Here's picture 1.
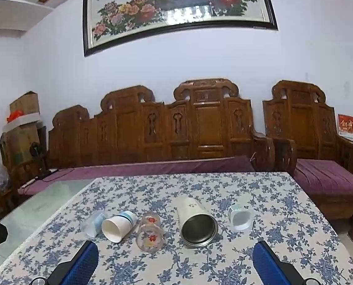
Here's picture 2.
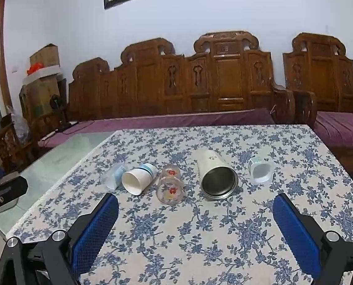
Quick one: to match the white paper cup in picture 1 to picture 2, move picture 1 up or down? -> Up.
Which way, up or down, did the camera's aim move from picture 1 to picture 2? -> Down.
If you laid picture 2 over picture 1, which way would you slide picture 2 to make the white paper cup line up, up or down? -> Down.
